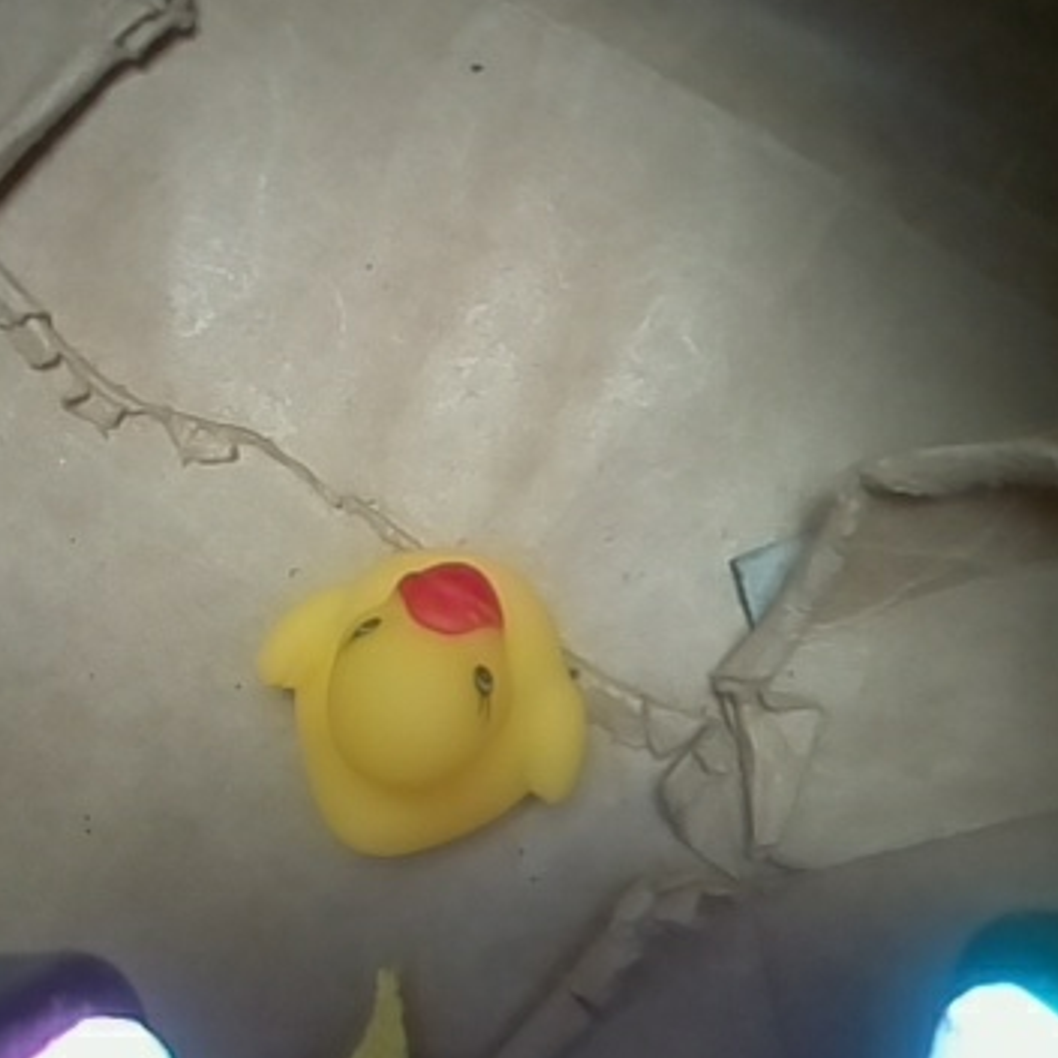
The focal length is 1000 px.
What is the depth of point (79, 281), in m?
0.115
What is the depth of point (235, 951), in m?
0.118
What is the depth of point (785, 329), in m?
0.117
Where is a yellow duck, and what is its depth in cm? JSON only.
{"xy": [422, 668], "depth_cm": 9.4}
